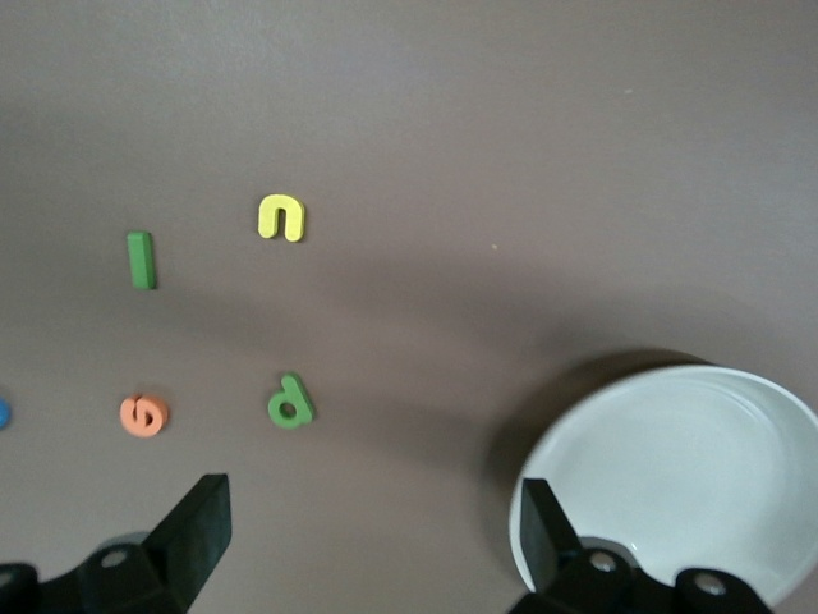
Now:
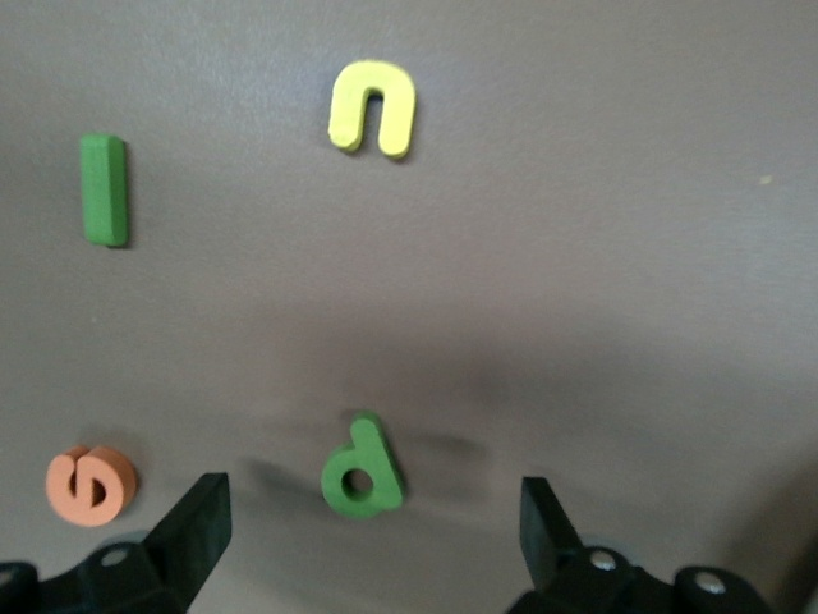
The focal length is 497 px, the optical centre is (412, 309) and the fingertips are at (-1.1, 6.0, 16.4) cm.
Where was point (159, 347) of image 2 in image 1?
[175, 340]
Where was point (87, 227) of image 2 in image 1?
[133, 280]
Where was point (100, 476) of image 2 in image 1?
[149, 410]
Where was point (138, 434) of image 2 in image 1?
[168, 386]
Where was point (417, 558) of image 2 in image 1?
[324, 449]
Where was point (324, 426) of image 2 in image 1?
[267, 380]
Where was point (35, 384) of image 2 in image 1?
[109, 361]
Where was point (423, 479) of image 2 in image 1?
[324, 405]
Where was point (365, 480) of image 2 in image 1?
[291, 408]
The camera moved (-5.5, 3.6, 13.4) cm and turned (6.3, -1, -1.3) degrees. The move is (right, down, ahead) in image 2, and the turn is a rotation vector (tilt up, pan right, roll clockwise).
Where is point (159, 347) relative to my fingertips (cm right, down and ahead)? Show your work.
Same point in image 1: (175, 340)
Lens distortion: small
Corrected for the turn = (175, 340) rotated by (-6.3, 1, 1.3) degrees = (181, 390)
Disparity in y = 390 - 347 = 43 px
Pixels from centre = 390 - 309 = 81 px
Depth = (focal length × move down - pixels from centre × move ahead) / disparity = (497 × 3.6 - 81 × 13.4) / 43 = (1789.2 - 1085.4) / 43 = 703.8 / 43 = 16.4 cm
Right of the camera = (x - centre x) × depth / focal length = (159 - 412) × 16.4 / 497 = -8.3 cm
Down from the camera = (y - centre y) × depth / focal length = (347 - 309) × 16.4 / 497 = 1.3 cm
From the fingertips = (right, down, depth) - fingertips = (-8.3, 1.3, 16.4) - (-1.1, 6.0, 16.4) = (-7.2, -4.7, 0.0) cm
Between the fingers? no
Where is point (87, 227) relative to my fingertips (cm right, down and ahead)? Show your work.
Same point in image 1: (133, 280)
Lens distortion: small
Corrected for the turn = (133, 280) rotated by (-6.3, 1, 1.3) degrees = (145, 329)
Disparity in y = 329 - 227 = 102 px
Pixels from centre = 329 - 309 = 20 px
Depth = (focal length × move down - pixels from centre × move ahead) / disparity = (497 × 3.6 - 20 × 13.4) / 102 = (1789.2 - 268) / 102 = 1521.2 / 102 = 14.9 cm
Right of the camera ≈ -9.9 cm
Down from the camera ≈ -2.5 cm
From the fingertips = (right, down, depth) - fingertips = (-9.9, -2.5, 14.9) - (-1.1, 6.0, 16.4) = (-8.8, -8.5, -1.5) cm
Between the fingers? no
